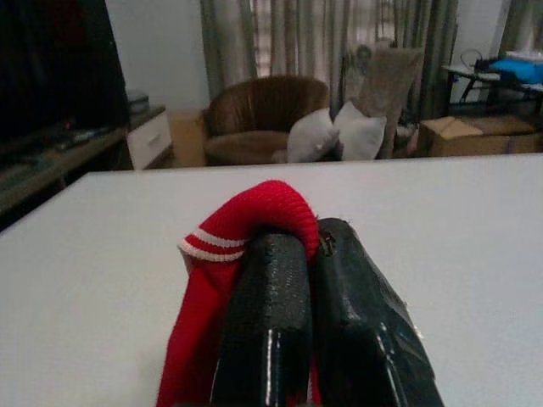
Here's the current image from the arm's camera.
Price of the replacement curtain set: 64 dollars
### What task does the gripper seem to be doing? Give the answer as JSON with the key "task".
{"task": "holding a piece of red fabric above a white table"}

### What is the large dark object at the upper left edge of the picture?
A television screen

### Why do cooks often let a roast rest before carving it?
Resting helps the meat keep its juices when it is cut.

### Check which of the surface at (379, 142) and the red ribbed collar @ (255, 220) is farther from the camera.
surface at (379, 142)

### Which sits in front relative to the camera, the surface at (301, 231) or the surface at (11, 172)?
surface at (301, 231)

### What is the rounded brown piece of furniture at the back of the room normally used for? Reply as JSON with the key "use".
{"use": "sitting"}

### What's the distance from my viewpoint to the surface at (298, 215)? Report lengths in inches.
3.1

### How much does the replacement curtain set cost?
The replacement curtain set costs 64 dollars.

